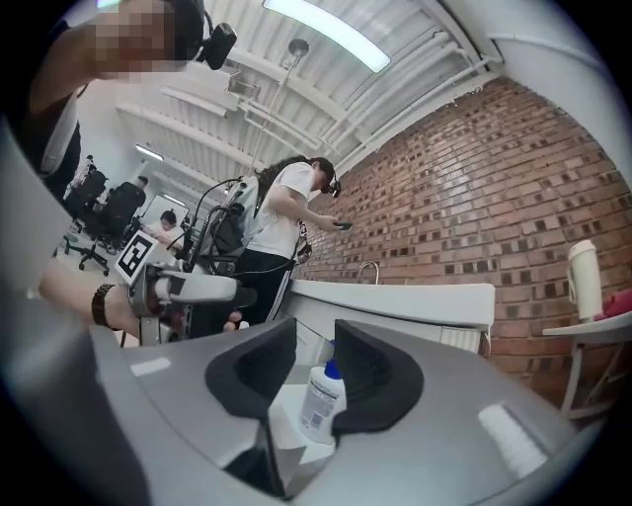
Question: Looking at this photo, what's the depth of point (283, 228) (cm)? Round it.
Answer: About 54 centimeters from the camera.

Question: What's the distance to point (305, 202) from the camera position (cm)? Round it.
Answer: It's about 58 centimeters away.

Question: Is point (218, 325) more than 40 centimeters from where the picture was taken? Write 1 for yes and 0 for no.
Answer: 0

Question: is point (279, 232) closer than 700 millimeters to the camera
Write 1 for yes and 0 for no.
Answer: 1

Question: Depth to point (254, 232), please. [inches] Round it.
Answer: The camera is 20 inches from point (254, 232).

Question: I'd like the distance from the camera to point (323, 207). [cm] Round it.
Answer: About 199 centimeters.

